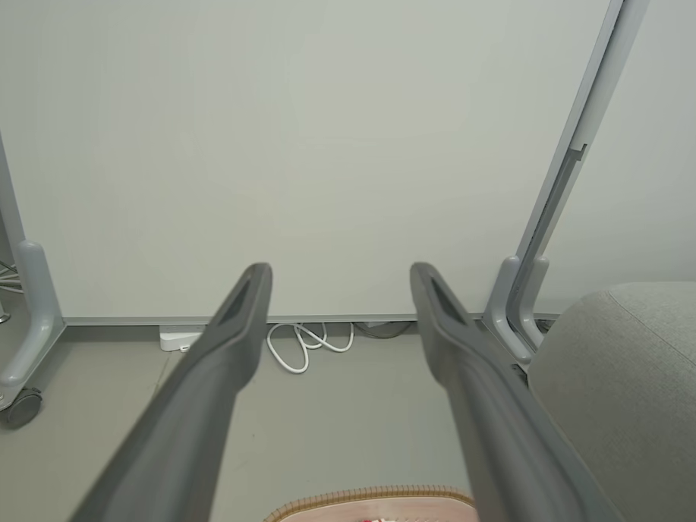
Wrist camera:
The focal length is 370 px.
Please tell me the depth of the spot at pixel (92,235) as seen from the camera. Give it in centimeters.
65.2
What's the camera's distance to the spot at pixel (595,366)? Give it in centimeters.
52.1
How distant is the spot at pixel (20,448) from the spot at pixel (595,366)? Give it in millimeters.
879
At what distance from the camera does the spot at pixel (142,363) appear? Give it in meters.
0.753
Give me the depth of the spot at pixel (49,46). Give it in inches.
19.8
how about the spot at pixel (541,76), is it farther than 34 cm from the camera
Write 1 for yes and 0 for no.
1
